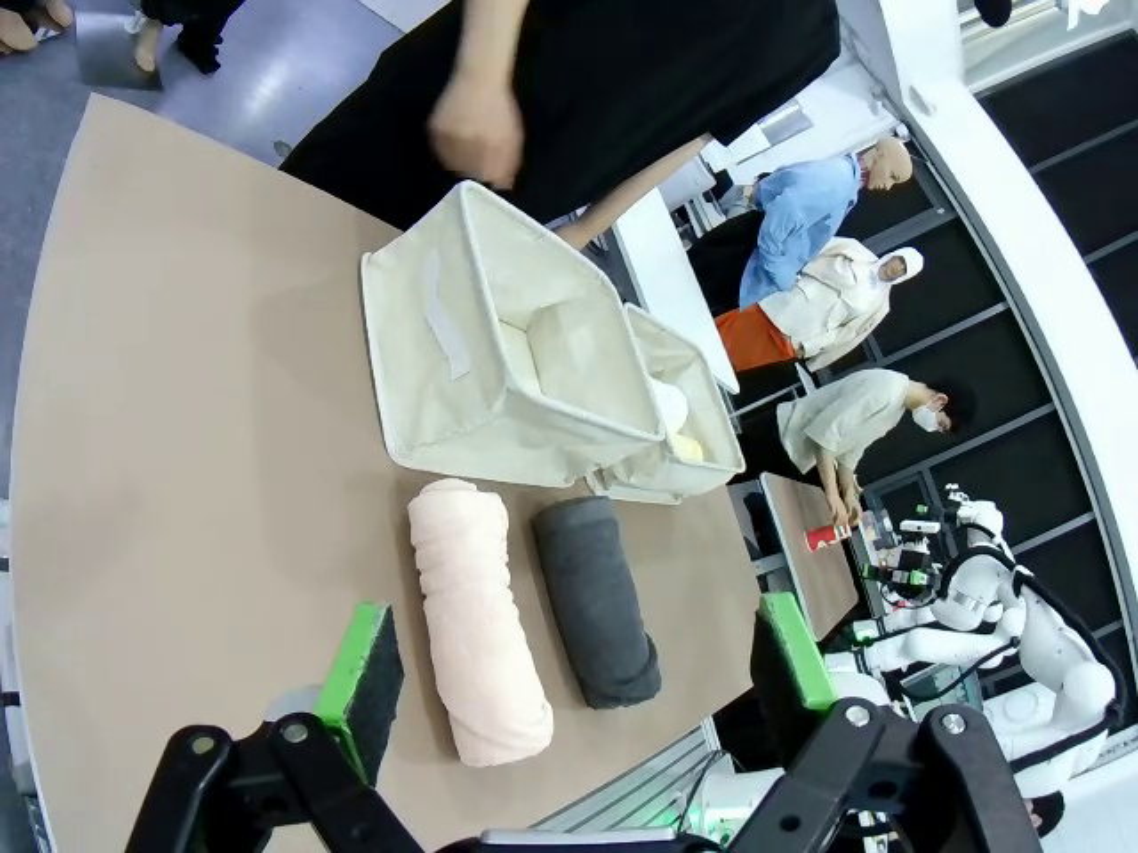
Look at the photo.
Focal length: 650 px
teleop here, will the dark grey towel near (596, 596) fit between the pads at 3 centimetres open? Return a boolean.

False

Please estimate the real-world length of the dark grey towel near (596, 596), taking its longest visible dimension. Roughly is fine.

About 20 centimetres.

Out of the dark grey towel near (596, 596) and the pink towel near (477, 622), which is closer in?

The pink towel.

